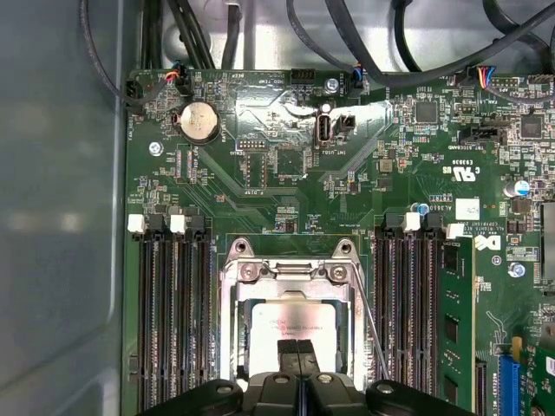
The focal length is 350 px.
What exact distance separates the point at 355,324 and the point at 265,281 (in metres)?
0.053

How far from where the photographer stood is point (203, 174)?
18.4cm

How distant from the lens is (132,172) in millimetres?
184

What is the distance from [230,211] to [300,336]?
0.074 m

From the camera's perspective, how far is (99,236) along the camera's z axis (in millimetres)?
164

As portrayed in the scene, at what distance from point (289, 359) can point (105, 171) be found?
0.123m

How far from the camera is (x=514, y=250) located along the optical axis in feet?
0.605

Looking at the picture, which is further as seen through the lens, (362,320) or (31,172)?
(362,320)

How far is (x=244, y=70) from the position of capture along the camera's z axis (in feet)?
0.611

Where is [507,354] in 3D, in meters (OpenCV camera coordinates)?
(0.124, 0.077, 0.183)

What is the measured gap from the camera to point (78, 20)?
14.4 cm

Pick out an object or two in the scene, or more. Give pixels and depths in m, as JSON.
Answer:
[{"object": "cpu", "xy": [290, 323], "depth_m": 0.174}, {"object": "green memory stick", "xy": [453, 334], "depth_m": 0.164}]

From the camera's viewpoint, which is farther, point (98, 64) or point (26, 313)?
point (98, 64)

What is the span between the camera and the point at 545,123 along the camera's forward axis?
187mm

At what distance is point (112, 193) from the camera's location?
17.6 cm

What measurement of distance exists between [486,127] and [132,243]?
0.193 metres

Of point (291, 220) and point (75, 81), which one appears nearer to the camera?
point (75, 81)

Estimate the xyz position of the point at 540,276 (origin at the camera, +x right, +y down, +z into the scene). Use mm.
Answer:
(143, 35, 184)
